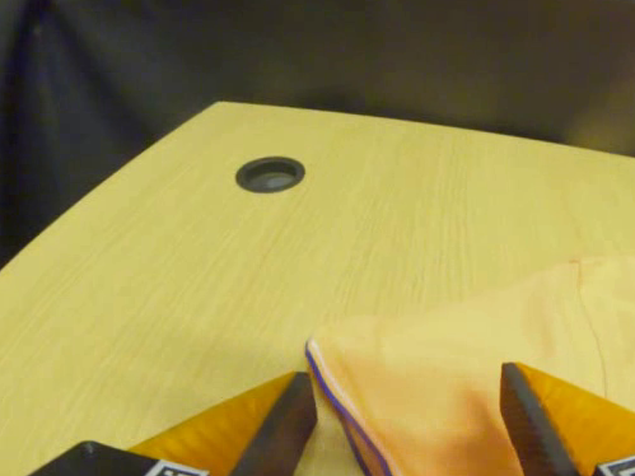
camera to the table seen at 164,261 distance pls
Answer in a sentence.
The camera depth at the table seen at 164,261 is 233mm.
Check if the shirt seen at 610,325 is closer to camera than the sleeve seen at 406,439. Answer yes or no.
no
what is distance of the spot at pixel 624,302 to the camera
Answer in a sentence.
The depth of the spot at pixel 624,302 is 190mm.
